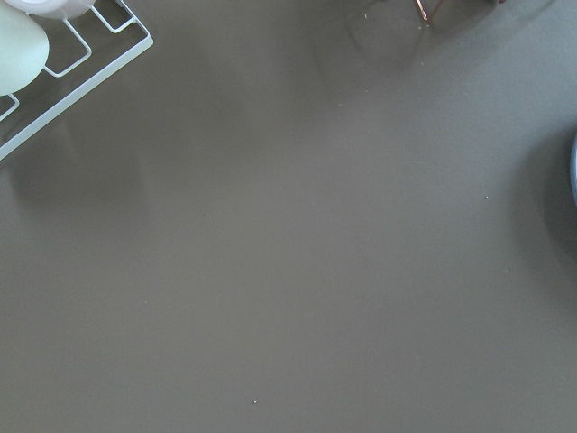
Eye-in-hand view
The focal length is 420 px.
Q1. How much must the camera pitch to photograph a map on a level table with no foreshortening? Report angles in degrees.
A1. 9

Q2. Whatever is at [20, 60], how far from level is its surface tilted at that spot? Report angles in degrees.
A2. 70

